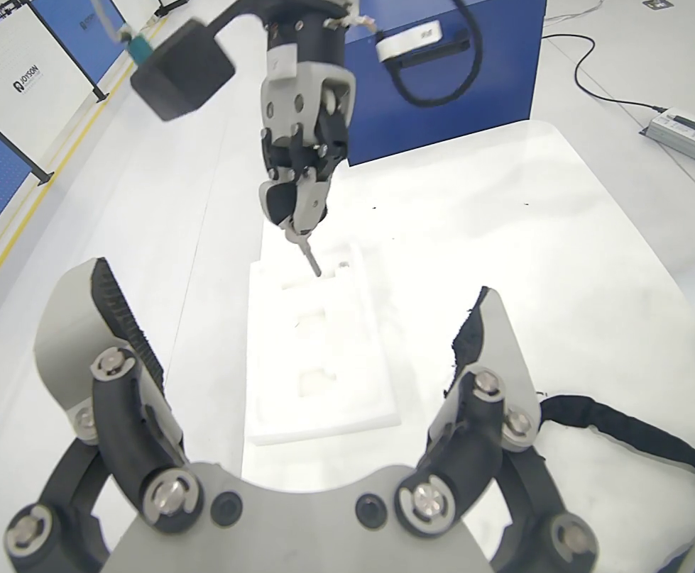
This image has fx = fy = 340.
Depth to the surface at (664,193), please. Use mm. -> Approximately 1222mm
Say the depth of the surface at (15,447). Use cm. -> Approximately 123cm
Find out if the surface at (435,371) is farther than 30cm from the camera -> Yes
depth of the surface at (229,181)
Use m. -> Approximately 1.86m
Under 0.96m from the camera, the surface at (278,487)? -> Yes
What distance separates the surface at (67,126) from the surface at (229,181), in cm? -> Approximately 262cm
